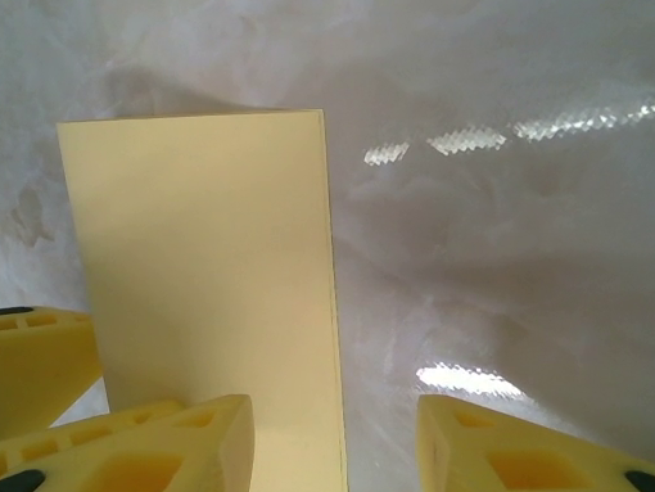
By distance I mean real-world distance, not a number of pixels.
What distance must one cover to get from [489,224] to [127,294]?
0.346 feet

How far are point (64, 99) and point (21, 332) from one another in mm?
85

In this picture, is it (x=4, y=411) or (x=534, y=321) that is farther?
(x=4, y=411)

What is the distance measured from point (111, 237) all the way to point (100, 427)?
51 mm

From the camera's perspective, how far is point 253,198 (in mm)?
126

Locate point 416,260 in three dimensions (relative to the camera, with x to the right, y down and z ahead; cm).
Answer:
(1.9, 0.3, 10.7)

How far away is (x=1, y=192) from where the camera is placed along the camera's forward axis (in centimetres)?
24.8

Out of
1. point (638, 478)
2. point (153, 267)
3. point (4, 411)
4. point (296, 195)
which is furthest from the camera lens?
point (4, 411)

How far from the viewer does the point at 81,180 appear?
5.60 inches

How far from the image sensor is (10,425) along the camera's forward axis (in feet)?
0.58

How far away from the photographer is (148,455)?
0.233 ft

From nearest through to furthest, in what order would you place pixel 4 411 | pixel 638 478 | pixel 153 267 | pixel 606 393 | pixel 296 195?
pixel 638 478 → pixel 606 393 → pixel 296 195 → pixel 153 267 → pixel 4 411

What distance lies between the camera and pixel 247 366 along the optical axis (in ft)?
0.47

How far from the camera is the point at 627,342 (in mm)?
85

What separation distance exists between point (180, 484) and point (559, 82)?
0.266ft

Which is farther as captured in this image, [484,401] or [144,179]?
[144,179]

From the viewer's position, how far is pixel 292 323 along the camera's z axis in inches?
5.22

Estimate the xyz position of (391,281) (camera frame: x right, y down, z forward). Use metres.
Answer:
(0.014, 0.008, 0.113)

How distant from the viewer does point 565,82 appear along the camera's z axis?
0.264 feet

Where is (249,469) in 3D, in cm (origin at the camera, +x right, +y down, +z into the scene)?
(-1.4, 4.1, 9.3)

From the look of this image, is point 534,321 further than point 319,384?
No

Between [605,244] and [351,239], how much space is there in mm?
53

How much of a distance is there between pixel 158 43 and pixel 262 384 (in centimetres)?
10.1
